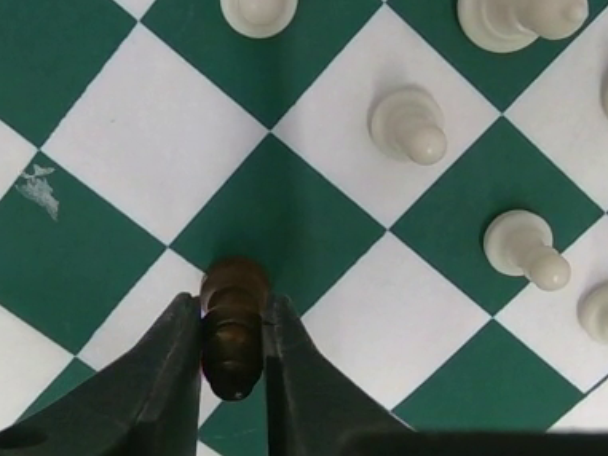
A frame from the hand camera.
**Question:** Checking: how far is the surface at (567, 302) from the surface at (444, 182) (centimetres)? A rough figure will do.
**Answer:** approx. 5 centimetres

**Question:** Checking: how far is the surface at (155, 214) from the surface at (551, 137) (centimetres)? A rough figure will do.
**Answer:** approx. 9 centimetres

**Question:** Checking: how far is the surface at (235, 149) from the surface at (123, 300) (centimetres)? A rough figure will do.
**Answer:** approx. 5 centimetres

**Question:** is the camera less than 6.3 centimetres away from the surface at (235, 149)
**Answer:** no

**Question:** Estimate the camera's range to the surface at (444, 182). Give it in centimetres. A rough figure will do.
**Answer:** approx. 16 centimetres

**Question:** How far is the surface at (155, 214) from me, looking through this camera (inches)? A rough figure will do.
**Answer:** approx. 6 inches

